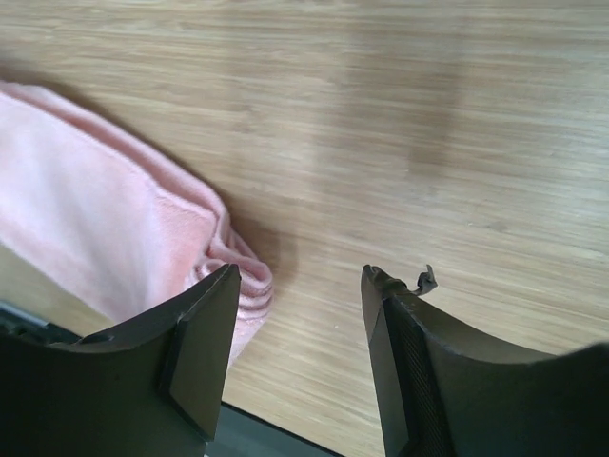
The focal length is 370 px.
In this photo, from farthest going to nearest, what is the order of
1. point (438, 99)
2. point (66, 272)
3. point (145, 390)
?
1. point (66, 272)
2. point (438, 99)
3. point (145, 390)

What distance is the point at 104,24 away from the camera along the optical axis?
21.4 cm

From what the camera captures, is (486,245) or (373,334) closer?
(373,334)

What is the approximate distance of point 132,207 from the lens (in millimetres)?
259

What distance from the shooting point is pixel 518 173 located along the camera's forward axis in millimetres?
165

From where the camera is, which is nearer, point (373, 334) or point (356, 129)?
point (373, 334)

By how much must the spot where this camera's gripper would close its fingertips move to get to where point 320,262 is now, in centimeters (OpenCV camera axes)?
(1.2, 0.3, 8.4)

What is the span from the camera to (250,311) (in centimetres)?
22.6

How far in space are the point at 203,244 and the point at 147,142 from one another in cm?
7.7

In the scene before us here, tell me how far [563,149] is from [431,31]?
2.90 inches

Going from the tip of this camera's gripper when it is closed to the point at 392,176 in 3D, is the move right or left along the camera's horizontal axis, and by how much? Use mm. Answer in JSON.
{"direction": "right", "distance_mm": 47}

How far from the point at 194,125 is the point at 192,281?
0.097 m

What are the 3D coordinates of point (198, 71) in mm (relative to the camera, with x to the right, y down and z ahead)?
(-59, -86, 204)

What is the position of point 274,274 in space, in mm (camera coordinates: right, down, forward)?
(-21, 32, 254)

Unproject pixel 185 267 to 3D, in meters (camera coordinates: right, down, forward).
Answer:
(-0.081, 0.026, 0.251)

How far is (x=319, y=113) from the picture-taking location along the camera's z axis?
0.188 m

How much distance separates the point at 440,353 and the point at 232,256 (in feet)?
0.584

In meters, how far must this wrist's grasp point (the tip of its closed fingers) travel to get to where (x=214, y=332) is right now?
0.048

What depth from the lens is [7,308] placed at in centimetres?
46.9

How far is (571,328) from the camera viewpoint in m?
0.188

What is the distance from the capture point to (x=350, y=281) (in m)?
0.231

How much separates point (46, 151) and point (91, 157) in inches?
1.82

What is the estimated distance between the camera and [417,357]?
0.079 metres

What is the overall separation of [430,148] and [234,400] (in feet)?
0.974

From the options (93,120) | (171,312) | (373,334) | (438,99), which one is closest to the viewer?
(171,312)

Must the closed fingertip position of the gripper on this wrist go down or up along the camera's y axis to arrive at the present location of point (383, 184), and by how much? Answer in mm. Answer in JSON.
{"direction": "up", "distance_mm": 41}

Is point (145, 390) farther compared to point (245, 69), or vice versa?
point (245, 69)
